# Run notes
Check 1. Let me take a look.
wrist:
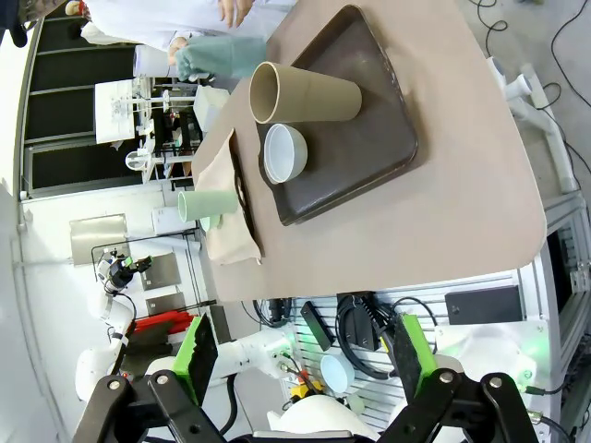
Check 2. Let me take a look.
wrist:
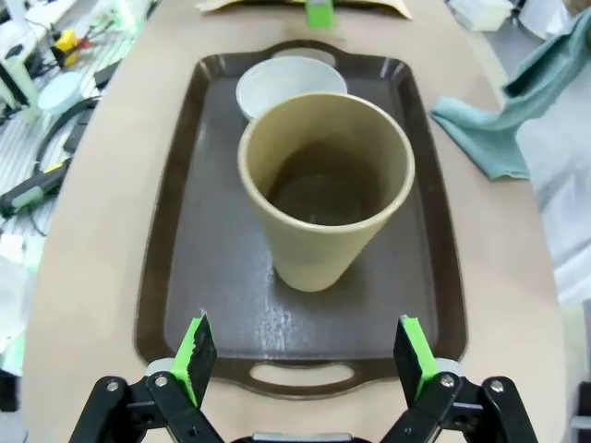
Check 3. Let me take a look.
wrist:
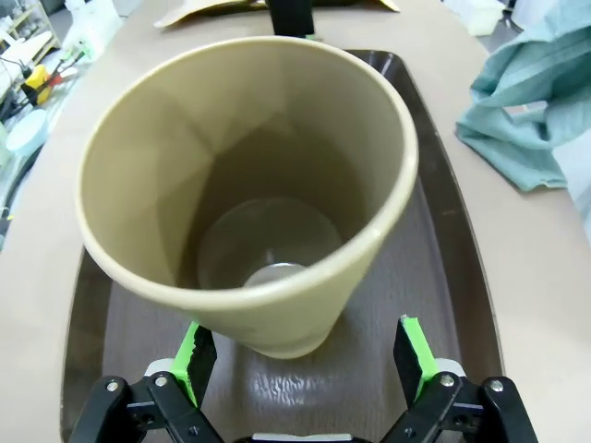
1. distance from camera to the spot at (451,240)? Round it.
0.2 meters
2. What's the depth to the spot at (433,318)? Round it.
0.2 meters
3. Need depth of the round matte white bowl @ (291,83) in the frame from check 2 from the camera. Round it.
0.4 meters
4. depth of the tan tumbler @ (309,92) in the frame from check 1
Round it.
0.4 meters
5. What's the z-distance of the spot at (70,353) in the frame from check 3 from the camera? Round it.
0.2 meters
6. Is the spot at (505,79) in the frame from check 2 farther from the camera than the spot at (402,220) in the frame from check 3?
Yes
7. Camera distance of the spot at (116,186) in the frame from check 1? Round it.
4.2 meters
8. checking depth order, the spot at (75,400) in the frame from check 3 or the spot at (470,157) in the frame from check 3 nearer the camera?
The spot at (75,400) in the frame from check 3
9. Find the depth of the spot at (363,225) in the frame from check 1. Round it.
0.5 meters
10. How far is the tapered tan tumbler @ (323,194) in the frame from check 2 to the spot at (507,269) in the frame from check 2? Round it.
0.2 meters
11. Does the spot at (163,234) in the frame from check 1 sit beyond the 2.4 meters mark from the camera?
Yes
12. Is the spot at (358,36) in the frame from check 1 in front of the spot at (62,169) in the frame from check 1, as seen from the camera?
Yes
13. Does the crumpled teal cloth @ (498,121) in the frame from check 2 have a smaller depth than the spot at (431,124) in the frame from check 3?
No
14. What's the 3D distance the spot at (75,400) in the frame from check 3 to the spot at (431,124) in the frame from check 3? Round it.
0.3 meters
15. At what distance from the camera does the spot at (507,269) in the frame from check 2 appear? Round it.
0.3 meters
